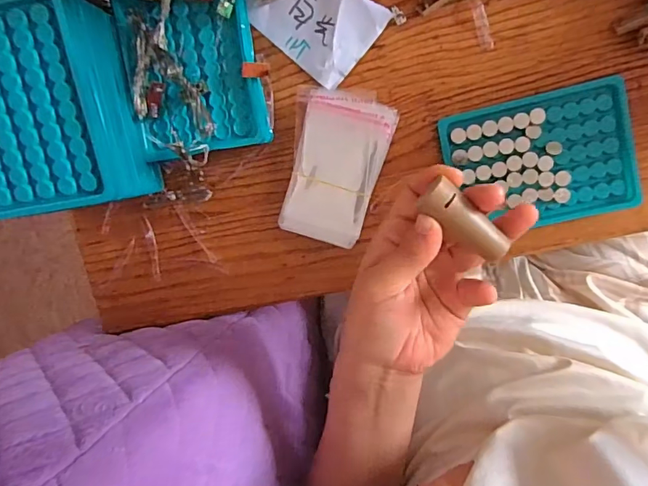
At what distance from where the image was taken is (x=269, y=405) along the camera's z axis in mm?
354

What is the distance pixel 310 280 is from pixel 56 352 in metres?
0.202

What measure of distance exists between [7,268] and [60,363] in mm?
828

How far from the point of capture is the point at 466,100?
0.337m

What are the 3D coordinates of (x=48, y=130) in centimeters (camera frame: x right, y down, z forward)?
(-17.5, -7.2, 29.8)

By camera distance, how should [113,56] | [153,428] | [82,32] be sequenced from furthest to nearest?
[113,56]
[82,32]
[153,428]

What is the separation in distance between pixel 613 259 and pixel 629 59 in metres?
0.159

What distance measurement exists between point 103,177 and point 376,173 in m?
0.190

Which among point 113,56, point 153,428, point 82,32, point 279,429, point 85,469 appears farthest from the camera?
point 279,429

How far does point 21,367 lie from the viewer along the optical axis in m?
0.341

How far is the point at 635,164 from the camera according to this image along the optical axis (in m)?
0.322

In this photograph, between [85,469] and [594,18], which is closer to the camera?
[85,469]

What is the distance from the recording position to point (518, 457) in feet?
0.896

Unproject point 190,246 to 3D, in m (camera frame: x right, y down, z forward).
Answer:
(-0.112, 0.003, 0.387)

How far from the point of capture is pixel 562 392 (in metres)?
0.311

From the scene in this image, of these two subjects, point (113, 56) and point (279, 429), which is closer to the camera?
point (113, 56)

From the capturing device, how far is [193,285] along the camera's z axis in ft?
1.289

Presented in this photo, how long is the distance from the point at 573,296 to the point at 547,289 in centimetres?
2.1

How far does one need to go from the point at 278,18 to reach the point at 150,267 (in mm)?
226

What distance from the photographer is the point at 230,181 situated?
369 mm

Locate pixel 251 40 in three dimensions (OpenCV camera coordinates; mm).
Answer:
(-55, -153, 346)

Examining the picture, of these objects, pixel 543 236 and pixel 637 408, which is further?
pixel 543 236

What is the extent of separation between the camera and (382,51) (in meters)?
0.341
